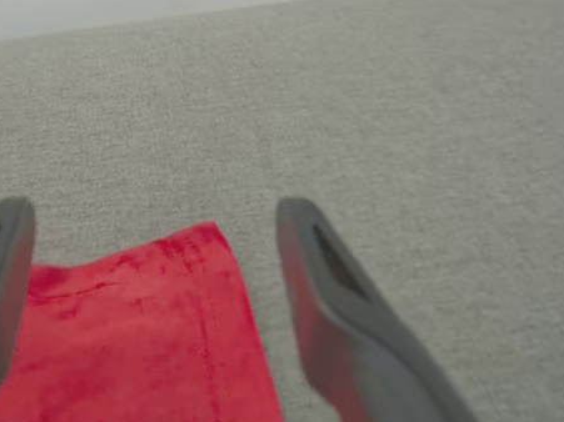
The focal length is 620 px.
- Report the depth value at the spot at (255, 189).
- Maybe 24.3 cm.
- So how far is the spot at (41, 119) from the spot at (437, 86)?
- About 18.7 cm.
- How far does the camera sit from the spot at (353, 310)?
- Looks like 8.6 cm.
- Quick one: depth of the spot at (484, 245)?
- 23.1 cm or so.
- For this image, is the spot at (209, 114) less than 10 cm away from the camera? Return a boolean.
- false
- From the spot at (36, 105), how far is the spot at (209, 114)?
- It's about 8.8 cm.
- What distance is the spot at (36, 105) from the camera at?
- 28.6 cm or so.
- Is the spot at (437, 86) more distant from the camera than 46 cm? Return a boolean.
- false
